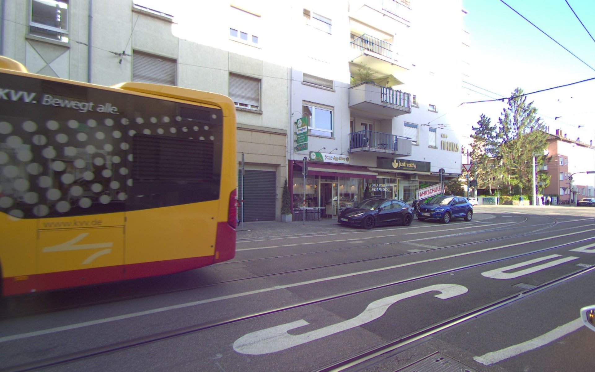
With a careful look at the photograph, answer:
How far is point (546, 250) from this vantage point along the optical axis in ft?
26.6

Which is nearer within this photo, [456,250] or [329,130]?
[456,250]

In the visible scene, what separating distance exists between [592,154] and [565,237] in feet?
276

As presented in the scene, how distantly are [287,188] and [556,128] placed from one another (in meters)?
77.7

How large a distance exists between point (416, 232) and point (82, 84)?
11.2m

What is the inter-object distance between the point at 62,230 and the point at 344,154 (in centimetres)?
1645

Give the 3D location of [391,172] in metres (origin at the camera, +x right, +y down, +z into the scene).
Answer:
(6.96, -1.17, 23.21)

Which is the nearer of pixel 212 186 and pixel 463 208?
pixel 212 186

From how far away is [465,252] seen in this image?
307 inches

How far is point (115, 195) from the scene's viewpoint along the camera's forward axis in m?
4.09

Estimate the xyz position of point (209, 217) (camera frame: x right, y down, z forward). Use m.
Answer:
(-1.42, 0.45, 4.78)

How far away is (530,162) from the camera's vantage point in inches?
2073

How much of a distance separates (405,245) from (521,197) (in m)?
56.9

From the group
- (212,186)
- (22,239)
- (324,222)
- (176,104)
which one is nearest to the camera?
(22,239)

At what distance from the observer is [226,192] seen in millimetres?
5012

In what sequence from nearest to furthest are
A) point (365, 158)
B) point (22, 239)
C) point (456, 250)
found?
point (22, 239) < point (456, 250) < point (365, 158)

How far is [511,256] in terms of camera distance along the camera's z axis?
7.31 meters

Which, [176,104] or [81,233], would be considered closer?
[81,233]

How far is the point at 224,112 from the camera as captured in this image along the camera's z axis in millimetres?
4969

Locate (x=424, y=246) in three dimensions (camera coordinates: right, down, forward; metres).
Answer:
(3.50, 1.57, 8.58)

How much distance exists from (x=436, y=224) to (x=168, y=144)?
46.2ft

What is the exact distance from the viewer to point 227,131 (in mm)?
4983

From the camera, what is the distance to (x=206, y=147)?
4937 mm
